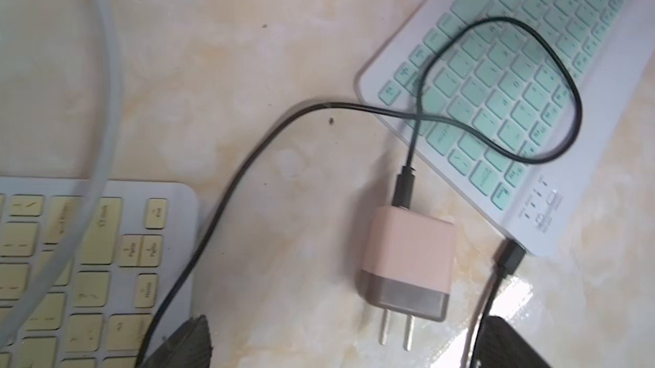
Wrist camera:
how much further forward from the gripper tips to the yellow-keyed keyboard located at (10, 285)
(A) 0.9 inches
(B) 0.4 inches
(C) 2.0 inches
C
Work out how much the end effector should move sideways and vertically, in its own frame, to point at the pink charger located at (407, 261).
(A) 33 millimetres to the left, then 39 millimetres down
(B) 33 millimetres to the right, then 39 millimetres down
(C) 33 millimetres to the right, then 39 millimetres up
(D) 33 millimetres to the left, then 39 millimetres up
B
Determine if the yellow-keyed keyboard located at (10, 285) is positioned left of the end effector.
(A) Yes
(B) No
A
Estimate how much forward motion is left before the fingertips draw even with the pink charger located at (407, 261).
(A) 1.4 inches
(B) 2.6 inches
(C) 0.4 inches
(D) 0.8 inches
B
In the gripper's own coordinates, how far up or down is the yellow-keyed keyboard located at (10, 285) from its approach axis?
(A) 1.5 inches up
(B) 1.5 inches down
B
